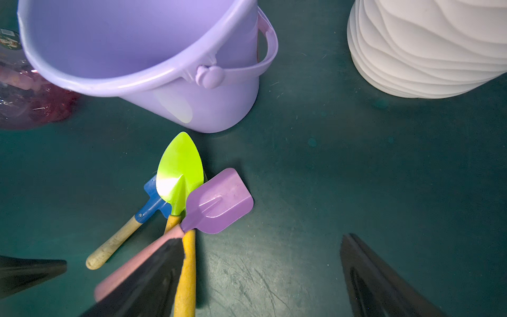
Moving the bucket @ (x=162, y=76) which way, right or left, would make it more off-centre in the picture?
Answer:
left
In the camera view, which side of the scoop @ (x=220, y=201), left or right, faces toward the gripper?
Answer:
right
